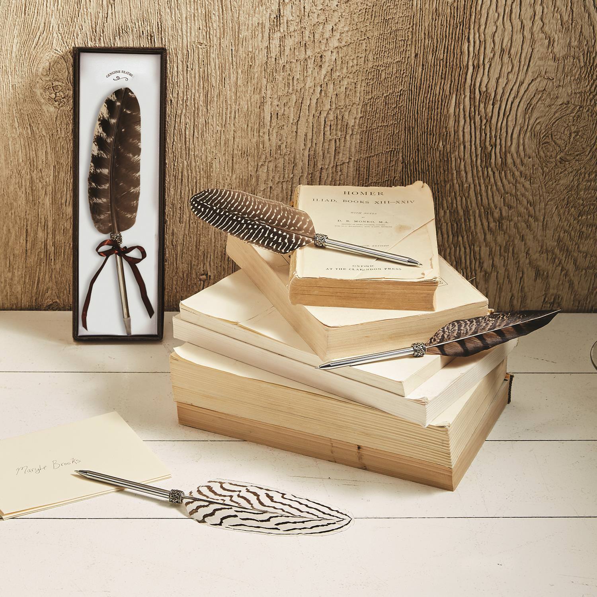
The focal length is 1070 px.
Q1. What's nearer the camera in this picture, the framed feather pen display box or the stack of books?
A1. the stack of books

Q2. What's nearer the camera in this picture, the dark red ribbon bow or the feather quill pen at (244, 506)?
A2. the feather quill pen

Q3. What's nearer the camera in this picture, the spot at pixel (388, 3) or the old worn book at (332, 418)?
A3. the old worn book at (332, 418)

Q4. What's nearer the camera in this picture, the spot at pixel (556, 460) or the spot at pixel (558, 116)?
A4. the spot at pixel (556, 460)

Q5. In this picture, how far from the camera is the spot at pixel (89, 510)?
A5. 30 inches

Q6. Can you estimate how far the stack of books at (342, 402) is from the feather quill pen at (244, 506)?
A6. 4 inches

